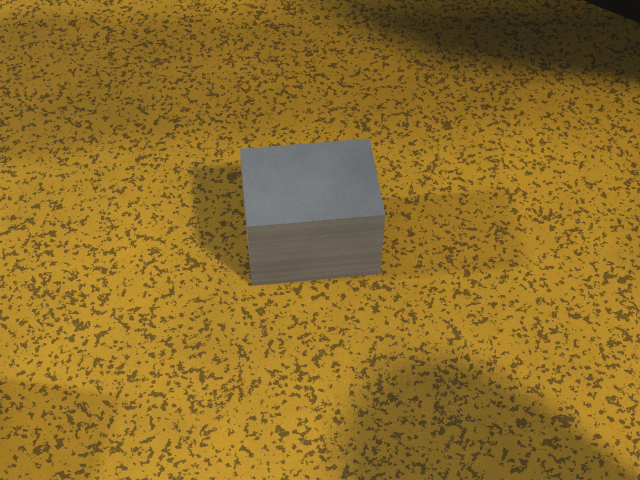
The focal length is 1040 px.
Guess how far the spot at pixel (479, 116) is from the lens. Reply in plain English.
Looks like 41.2 centimetres.
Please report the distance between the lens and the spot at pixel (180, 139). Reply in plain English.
Close to 40.3 centimetres.
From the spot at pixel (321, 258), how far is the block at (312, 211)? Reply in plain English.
The distance is about 2.1 centimetres.
